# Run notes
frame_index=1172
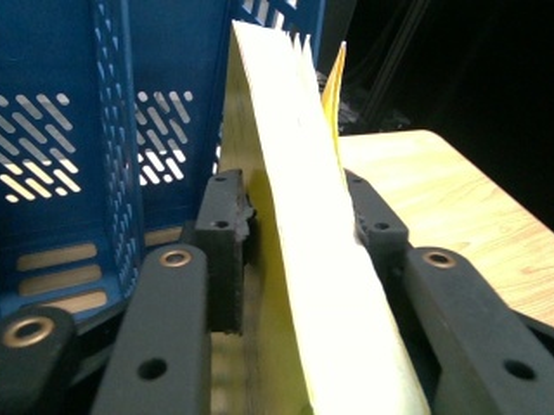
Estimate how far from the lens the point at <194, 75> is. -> 260 millimeters
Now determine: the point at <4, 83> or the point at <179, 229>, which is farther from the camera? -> the point at <179, 229>
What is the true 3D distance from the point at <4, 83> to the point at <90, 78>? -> 46 millimeters
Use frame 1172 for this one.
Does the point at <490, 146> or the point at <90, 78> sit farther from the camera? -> the point at <490, 146>
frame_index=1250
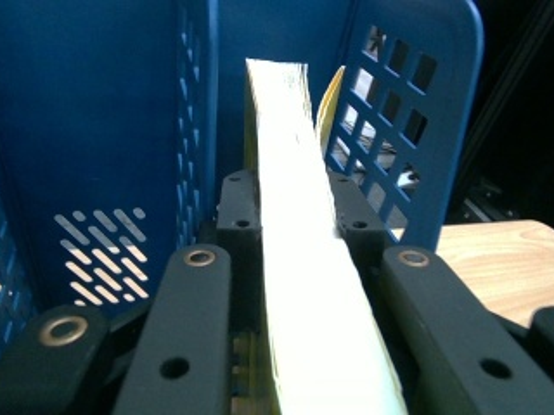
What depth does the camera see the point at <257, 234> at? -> 83 millimeters
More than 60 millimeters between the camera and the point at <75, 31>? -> yes
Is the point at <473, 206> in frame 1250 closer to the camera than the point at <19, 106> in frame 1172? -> no
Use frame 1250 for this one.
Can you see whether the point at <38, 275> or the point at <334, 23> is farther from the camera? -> the point at <38, 275>
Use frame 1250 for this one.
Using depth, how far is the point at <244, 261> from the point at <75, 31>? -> 132 millimeters
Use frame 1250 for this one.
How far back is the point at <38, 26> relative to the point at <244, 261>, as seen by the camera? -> 62 millimeters
